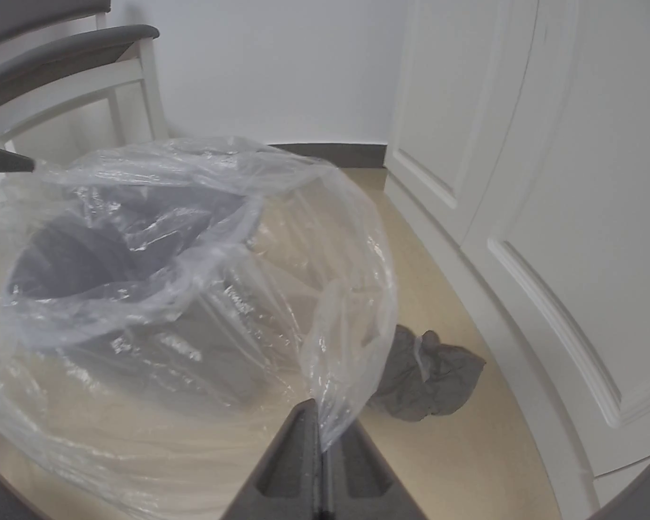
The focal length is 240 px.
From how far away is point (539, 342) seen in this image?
24.0cm

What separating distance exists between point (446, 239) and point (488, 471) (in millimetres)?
399

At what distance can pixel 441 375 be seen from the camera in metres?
0.172

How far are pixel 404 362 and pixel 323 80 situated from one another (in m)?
0.824

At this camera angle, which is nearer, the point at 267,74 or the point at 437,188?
the point at 437,188

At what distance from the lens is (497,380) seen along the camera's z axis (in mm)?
305

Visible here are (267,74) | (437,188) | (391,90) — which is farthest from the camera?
(391,90)

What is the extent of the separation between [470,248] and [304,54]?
71.9 cm

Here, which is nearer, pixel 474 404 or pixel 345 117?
pixel 474 404

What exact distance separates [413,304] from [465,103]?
1.183ft

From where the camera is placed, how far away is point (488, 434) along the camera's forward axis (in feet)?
0.807

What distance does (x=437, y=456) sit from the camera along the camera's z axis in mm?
231

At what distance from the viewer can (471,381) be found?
0.550ft

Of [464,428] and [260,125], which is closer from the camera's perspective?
[464,428]

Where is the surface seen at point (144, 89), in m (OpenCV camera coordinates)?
(-0.303, -0.297, 0.307)

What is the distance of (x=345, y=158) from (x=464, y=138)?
1.817 ft

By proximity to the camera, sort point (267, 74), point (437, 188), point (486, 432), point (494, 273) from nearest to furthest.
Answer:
point (486, 432), point (494, 273), point (437, 188), point (267, 74)

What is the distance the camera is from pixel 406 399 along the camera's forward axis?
18.4cm

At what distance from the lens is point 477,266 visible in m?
0.362

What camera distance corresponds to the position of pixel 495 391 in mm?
293

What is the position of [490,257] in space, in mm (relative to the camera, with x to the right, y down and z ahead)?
(253, -7, 333)

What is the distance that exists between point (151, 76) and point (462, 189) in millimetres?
568

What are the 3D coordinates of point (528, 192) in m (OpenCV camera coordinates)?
(0.263, -0.091, 0.256)
